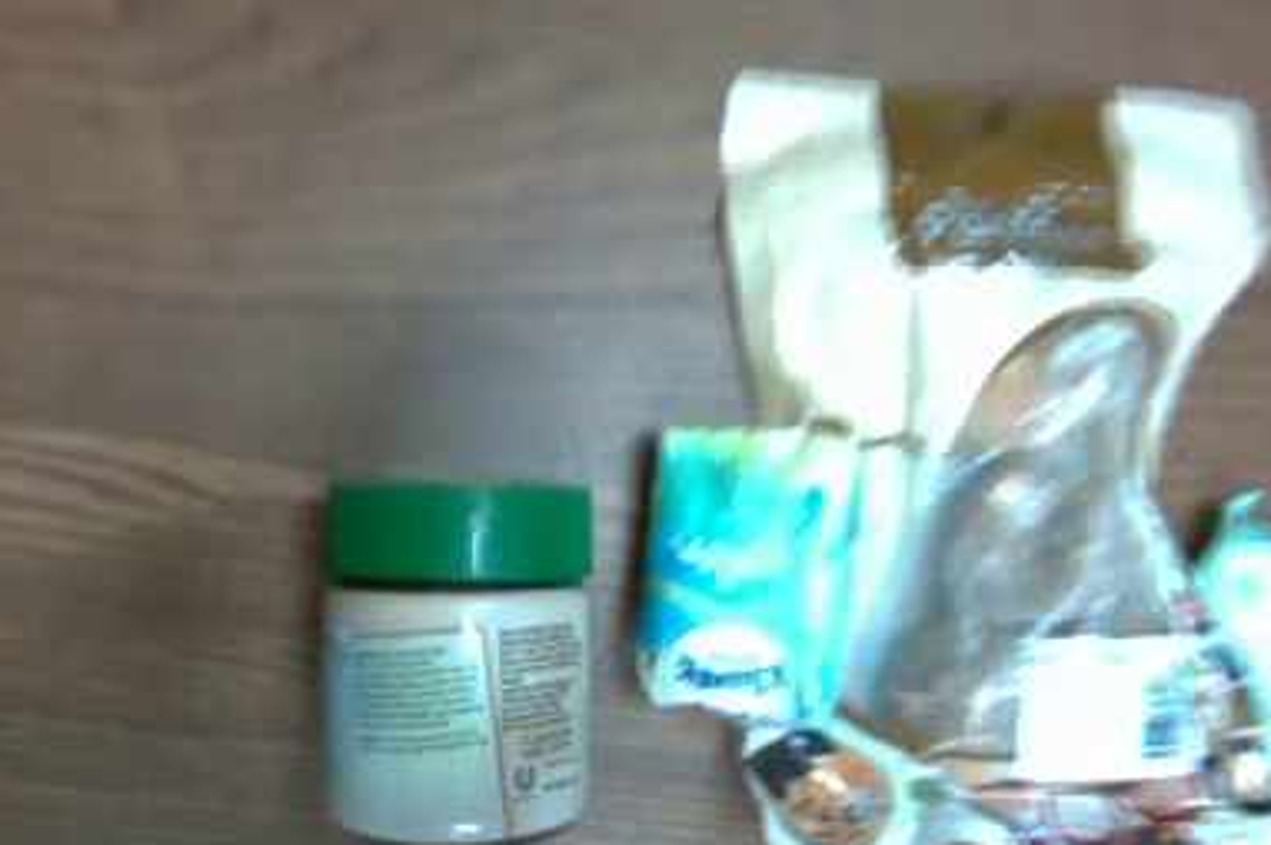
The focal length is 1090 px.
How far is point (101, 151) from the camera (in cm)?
29.2
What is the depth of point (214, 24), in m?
0.294
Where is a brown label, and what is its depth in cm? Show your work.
Location: (1003, 171)
Edge pixels: (891, 179), (1118, 183)
Span in pixels = √((1118 - 891)² + (183 - 179)²) = 227 px
Real span ≈ 6.6 cm
Depth = focal length · real span / span in pixels = 1090 · 6.6 / 227 = 31.7 cm
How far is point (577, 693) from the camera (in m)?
0.261
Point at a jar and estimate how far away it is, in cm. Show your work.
Location: (457, 557)
Edge pixels: (459, 484), (459, 843)
Span in pixels = 843 - 484 = 359 px
Real span ≈ 8.2 cm
Depth = focal length · real span / span in pixels = 1090 · 8.2 / 359 = 24.9 cm
